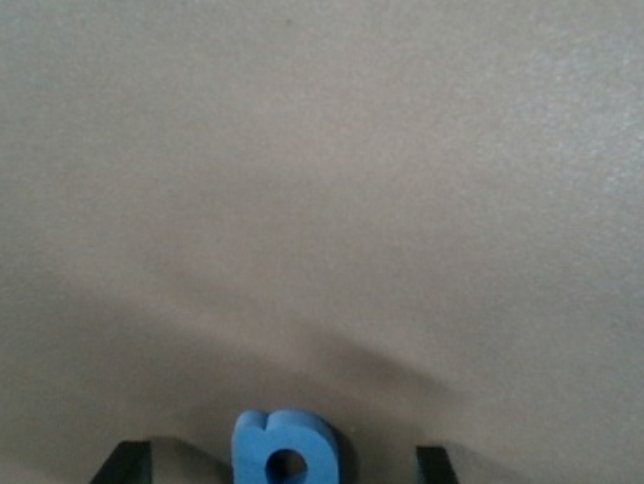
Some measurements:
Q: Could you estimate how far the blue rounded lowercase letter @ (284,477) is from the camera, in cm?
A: 15.6 cm, roughly.
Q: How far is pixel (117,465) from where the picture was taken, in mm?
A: It's 143 mm away.
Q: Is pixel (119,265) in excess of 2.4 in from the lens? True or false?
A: true
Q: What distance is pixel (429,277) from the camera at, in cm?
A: It's 14.6 cm away.
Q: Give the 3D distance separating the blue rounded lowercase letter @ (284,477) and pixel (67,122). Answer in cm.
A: approx 9.2 cm
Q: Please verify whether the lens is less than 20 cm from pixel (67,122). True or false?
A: true
